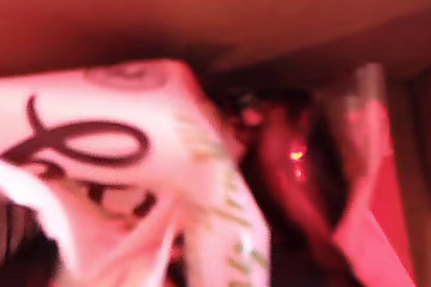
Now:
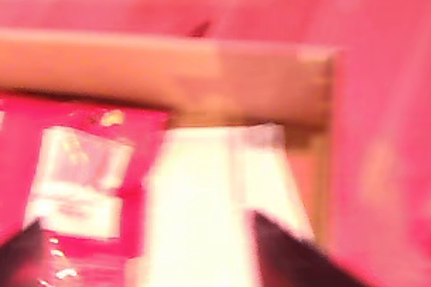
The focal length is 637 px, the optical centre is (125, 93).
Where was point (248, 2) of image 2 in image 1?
out of view
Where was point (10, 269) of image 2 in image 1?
on the gripper
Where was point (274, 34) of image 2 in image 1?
out of view
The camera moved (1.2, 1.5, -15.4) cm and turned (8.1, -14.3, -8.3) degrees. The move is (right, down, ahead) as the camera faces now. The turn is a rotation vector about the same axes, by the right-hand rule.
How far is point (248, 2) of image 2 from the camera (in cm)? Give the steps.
In image 1: out of view, so can't triangulate
Estimated depth ~ 33.1 cm
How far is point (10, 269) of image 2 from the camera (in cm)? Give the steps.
In image 1: it moves with the camera, so can't triangulate
Estimated depth ~ 10.5 cm
